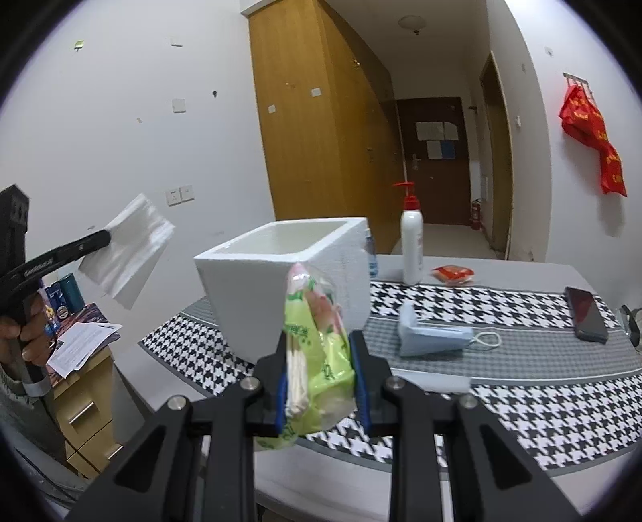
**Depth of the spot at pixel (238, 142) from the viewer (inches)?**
Approximately 55.4 in.

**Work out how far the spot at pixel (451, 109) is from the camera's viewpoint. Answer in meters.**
The camera is 2.698 m from the spot at pixel (451, 109).

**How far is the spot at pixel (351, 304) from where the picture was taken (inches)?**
Somewhere near 12.2 in.

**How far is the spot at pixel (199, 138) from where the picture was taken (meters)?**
Estimated at 1.137 m.

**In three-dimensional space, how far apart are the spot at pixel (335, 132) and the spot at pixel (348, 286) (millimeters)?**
My estimate is 1387 mm.

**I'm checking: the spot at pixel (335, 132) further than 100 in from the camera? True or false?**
False

